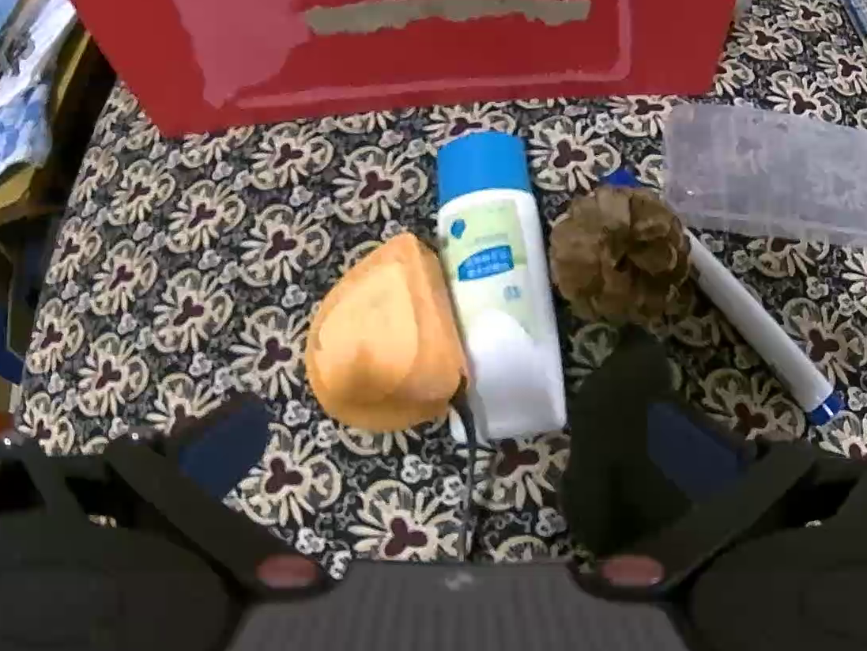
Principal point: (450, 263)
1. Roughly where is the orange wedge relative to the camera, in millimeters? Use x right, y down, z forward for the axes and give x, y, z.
(-26, 26, 194)
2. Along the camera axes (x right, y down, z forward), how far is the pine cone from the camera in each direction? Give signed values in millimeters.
(54, 0, 193)
